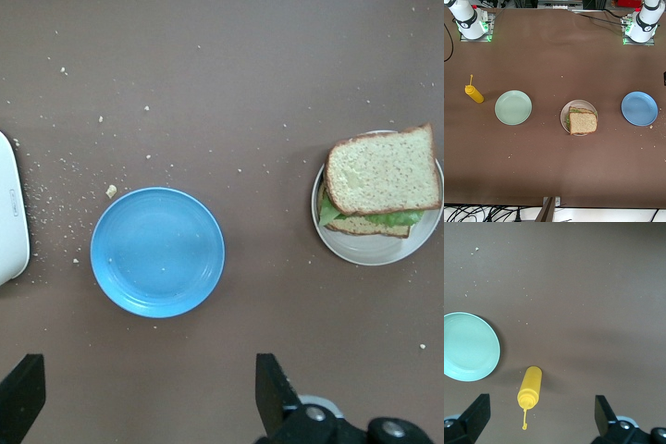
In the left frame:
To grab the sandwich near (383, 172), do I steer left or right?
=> right
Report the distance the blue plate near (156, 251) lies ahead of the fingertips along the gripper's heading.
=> 38.3 cm
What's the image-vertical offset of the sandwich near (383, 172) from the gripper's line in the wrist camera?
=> 10.6 cm up
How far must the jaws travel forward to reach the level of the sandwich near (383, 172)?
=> 32.3 cm
